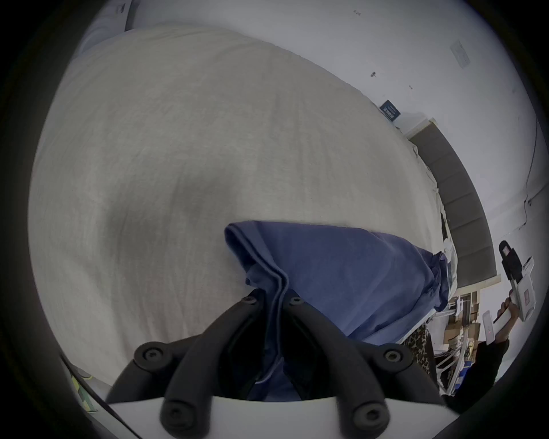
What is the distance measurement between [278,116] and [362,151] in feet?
0.632

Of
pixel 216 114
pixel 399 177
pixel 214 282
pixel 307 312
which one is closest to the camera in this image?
pixel 307 312

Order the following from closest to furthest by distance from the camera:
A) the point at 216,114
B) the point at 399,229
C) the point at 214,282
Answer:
the point at 214,282 → the point at 216,114 → the point at 399,229

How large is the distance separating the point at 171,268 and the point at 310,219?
0.416ft

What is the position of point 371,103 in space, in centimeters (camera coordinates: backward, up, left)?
(-70.3, 71.2, -58.5)

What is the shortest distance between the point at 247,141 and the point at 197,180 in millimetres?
70

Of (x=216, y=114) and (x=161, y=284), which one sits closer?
(x=161, y=284)

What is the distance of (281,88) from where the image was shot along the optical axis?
8.98 inches

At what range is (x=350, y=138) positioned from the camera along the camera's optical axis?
0.883 ft

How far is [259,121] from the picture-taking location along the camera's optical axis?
0.563 feet

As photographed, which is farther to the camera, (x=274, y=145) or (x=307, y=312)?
(x=274, y=145)

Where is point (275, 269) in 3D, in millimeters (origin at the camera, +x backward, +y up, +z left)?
(-112, -35, 0)

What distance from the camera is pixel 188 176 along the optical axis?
0.117 meters

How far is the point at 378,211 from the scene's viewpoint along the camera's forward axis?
8.93 inches

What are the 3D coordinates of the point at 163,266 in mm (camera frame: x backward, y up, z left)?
(-89, -31, 75)

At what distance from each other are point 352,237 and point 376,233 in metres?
0.072

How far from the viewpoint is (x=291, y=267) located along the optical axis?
12.6 centimetres

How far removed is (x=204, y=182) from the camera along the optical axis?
0.121 m

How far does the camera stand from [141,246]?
85 millimetres

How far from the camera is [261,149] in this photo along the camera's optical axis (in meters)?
0.158

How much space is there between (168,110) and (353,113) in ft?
1.483

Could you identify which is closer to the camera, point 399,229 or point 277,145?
point 277,145

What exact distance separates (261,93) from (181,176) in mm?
186
